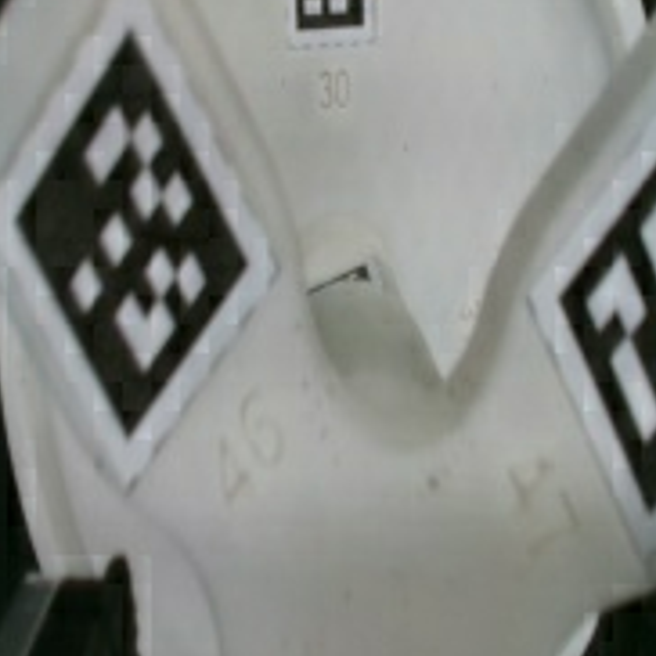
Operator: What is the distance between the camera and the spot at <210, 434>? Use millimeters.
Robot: approximately 69mm
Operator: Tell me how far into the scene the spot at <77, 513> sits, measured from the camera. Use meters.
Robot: approximately 0.186m
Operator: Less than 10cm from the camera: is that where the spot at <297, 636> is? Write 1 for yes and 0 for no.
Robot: 1
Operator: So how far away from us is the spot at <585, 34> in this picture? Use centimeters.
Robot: approximately 17.0cm
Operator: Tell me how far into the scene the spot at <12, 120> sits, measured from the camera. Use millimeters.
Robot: approximately 65mm
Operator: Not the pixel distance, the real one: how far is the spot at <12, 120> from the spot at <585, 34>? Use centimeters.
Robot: approximately 15.8cm
